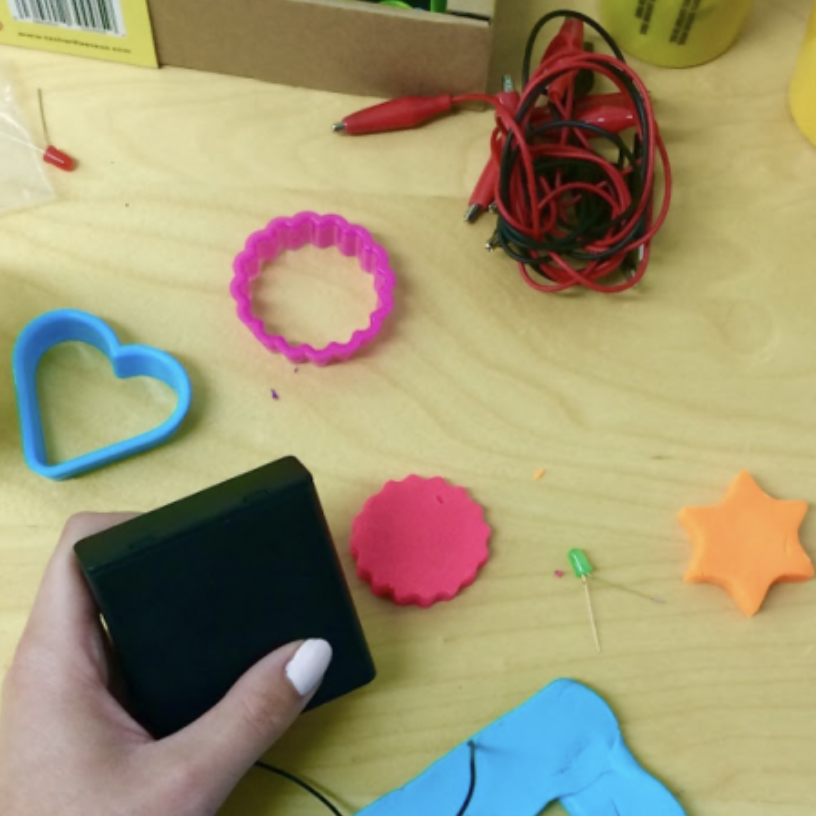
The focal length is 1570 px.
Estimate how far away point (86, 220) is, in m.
0.479
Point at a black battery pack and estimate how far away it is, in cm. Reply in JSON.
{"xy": [224, 595], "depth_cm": 39.9}
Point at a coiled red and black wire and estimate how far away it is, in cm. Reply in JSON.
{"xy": [580, 166], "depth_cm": 47.2}
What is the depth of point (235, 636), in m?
0.405
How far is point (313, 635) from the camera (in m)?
0.415
